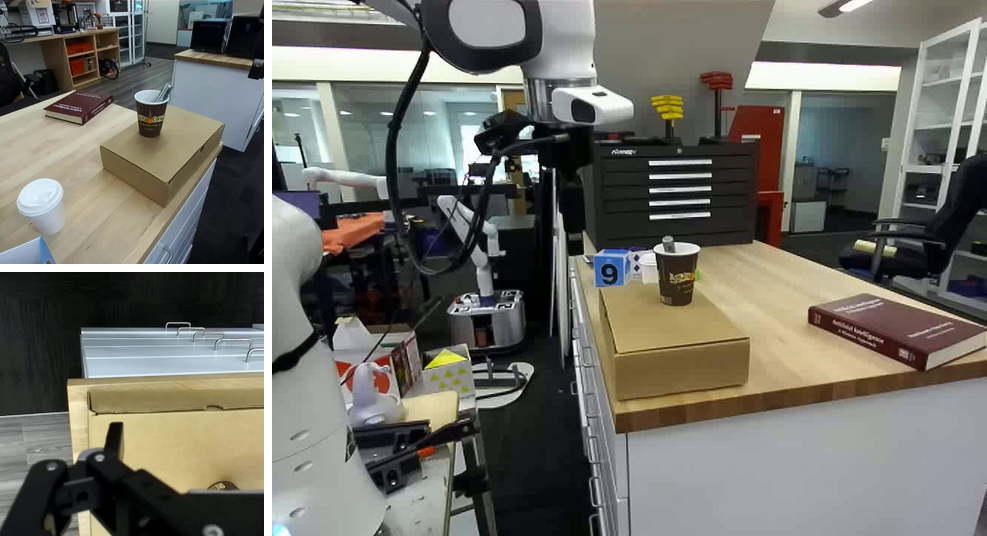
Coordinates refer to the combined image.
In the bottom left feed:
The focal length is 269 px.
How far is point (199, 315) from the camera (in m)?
1.273
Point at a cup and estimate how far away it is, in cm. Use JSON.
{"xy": [224, 485], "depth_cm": 38.4}
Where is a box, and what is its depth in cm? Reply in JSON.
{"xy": [181, 437], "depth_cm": 35.1}
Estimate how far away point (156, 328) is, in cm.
112.6
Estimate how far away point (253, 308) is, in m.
1.332
